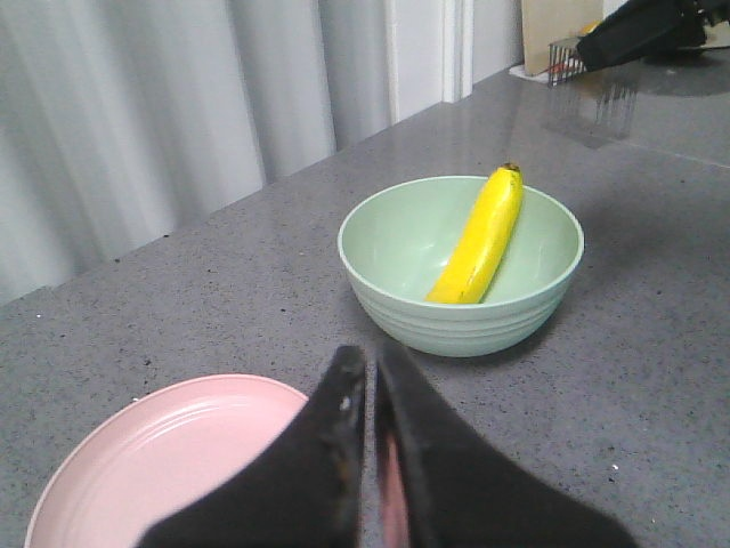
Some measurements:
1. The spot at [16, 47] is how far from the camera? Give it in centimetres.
53
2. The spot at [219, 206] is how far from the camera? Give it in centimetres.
74
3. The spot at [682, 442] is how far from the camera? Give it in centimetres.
39
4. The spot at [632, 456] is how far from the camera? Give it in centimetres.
39
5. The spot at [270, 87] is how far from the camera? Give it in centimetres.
74
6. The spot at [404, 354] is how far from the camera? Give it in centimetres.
10
